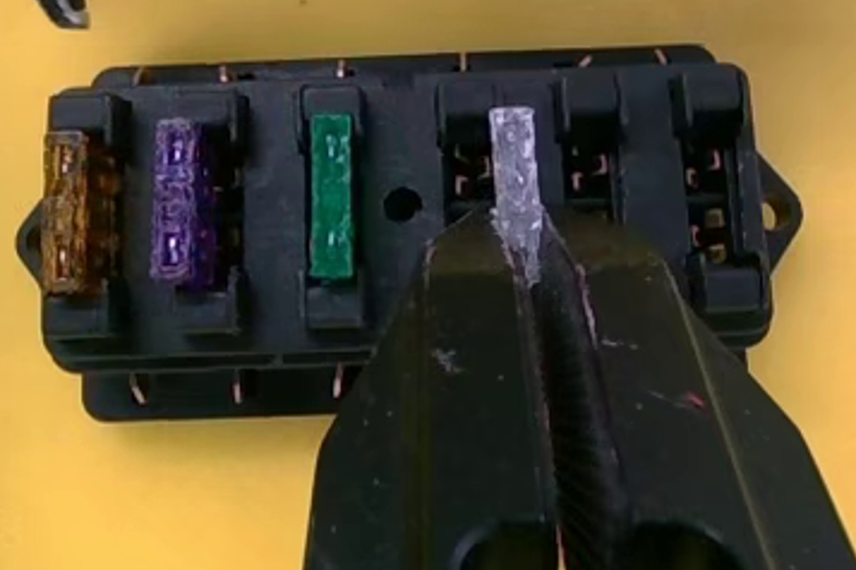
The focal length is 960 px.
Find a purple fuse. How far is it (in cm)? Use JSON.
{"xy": [183, 257], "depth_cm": 10.8}
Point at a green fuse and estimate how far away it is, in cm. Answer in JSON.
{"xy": [332, 245], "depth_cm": 11.1}
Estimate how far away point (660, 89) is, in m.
0.119
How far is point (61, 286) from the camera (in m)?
0.111
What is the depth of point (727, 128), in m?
0.119
